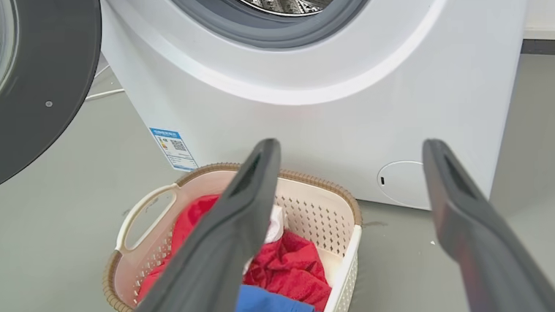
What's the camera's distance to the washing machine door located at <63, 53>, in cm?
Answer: around 50.4 centimetres
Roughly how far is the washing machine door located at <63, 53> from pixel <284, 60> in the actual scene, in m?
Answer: around 0.281 metres
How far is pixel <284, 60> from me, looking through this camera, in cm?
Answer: around 49.6 centimetres
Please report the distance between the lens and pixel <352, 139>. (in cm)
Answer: around 52.3 centimetres
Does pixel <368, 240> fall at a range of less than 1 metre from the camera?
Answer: yes
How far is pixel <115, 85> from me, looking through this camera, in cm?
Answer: around 124.3 centimetres
